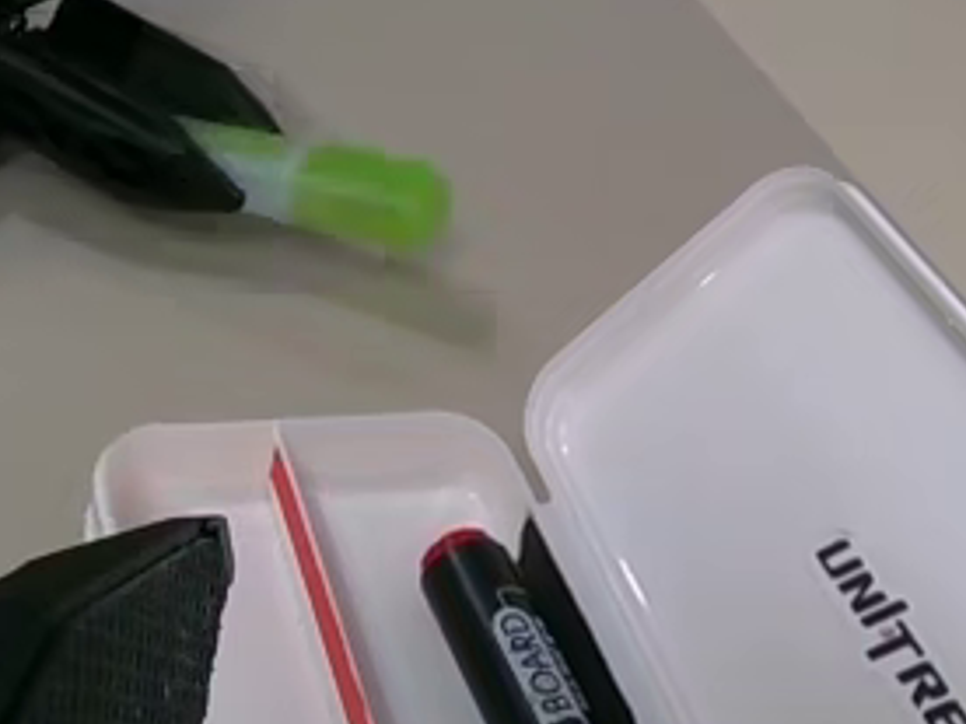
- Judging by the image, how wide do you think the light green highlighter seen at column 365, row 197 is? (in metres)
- 0.022 metres.
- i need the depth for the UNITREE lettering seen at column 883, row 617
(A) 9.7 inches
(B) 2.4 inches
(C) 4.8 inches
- A
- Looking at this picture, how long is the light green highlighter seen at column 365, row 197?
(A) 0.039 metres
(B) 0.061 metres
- B
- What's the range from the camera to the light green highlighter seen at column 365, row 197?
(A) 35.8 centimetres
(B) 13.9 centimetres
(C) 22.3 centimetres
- A
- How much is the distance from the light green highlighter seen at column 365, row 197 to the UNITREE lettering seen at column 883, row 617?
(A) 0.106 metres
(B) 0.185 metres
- B
